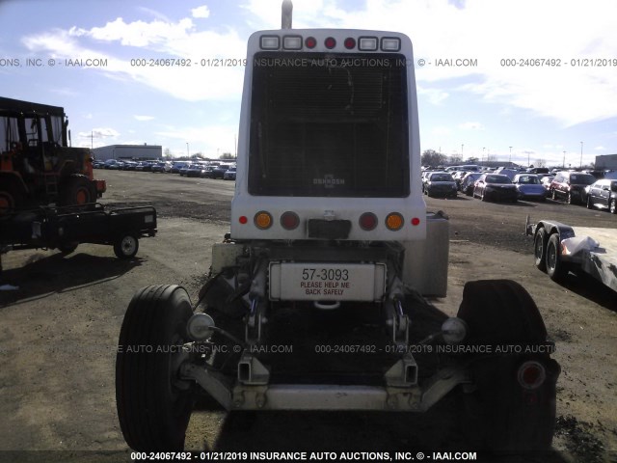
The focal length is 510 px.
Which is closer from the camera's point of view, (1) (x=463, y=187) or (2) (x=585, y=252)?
(2) (x=585, y=252)

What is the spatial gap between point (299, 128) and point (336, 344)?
2722mm

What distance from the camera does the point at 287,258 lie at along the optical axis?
158 inches

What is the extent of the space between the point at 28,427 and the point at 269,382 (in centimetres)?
206

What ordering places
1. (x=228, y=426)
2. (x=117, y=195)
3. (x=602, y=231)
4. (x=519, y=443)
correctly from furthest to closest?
(x=117, y=195), (x=602, y=231), (x=228, y=426), (x=519, y=443)

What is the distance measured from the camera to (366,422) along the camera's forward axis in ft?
13.4

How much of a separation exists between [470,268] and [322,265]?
23.6 feet

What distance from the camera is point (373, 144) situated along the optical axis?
13.3ft

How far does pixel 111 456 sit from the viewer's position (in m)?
3.61

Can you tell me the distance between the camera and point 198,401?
4398mm

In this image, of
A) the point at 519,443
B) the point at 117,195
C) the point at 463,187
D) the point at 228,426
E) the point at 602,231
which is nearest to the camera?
the point at 519,443

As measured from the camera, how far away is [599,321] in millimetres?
6867

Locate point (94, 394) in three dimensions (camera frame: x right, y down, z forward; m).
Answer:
(-1.92, 1.47, 4.55)

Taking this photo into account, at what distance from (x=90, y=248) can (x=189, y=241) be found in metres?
2.30

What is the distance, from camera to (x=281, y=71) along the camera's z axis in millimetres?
4000

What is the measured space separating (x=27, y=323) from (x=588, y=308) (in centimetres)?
781

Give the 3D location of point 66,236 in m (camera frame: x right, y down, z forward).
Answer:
(-4.43, 0.10, 9.26)

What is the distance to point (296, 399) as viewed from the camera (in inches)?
129

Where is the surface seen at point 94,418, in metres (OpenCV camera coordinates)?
(-1.75, 1.53, 4.15)

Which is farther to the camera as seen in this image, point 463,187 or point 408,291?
point 463,187

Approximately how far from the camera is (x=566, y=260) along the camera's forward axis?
8492mm

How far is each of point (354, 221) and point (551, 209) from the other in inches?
924
